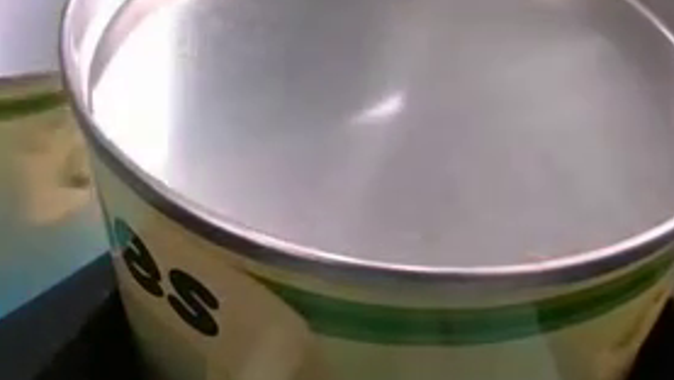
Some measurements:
What's the depth of the surface at (580,330) in this frame?
A: 7.0 cm B: 2.9 cm C: 4.5 cm
A
Compare the surface at (83,54) with the surface at (25,125): which one is closer to the camera?
A: the surface at (25,125) B: the surface at (83,54)
B
Is the surface at (220,276) in excess of 10 cm from the lens?
A: No B: Yes
A
Under 8 cm from the camera, the surface at (37,59)?
A: Yes B: No
B
Give me the range from the camera to the surface at (298,13).
A: 19.1 cm B: 8.9 cm
B
40 cm: is the surface at (32,42) farther than that from the camera?
A: No B: Yes
A
